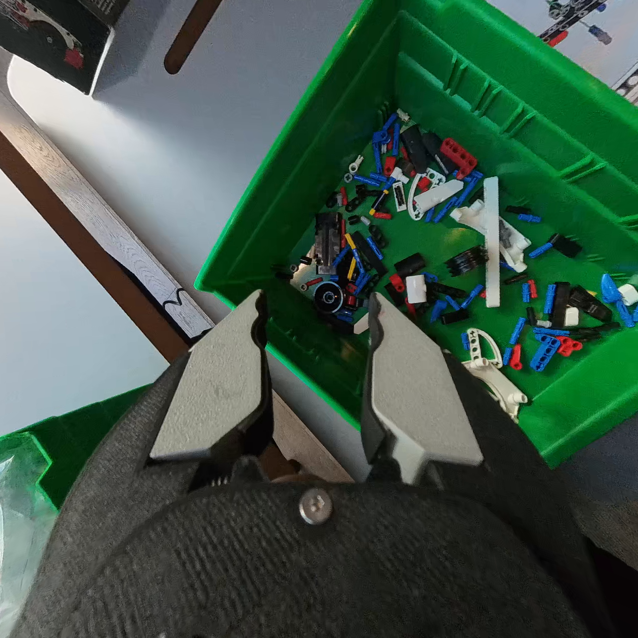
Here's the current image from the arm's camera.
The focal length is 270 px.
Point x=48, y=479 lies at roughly 15 cm from the camera.
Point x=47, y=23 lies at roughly 23 cm from the camera.
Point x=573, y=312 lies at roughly 22 cm from the camera.
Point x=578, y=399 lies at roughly 21 cm from the camera.
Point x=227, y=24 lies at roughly 25 cm from the camera.
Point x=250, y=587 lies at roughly 4 cm from the camera.
